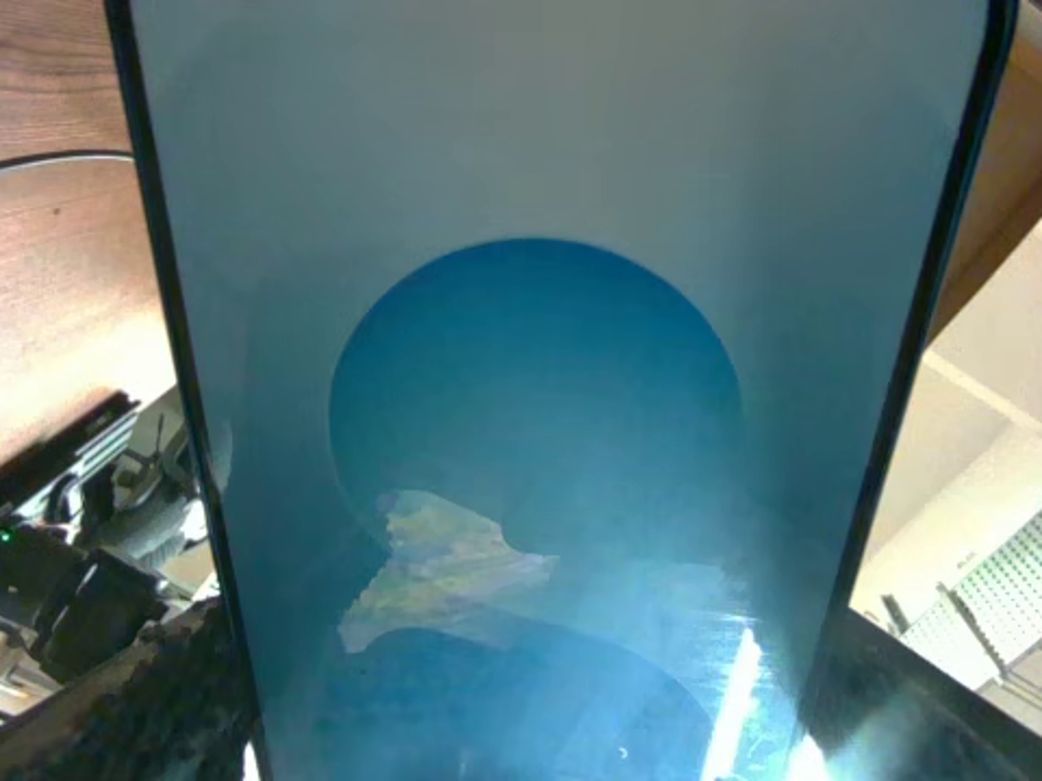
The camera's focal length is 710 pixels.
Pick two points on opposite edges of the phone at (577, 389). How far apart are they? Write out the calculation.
True size ≈ 7.8 cm
Edges: (183, 389), (906, 389)
Size in pixels = 906 - 183 = 723 px
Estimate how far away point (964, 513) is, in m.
2.977
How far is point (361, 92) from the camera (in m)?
0.065
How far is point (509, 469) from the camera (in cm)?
8.0
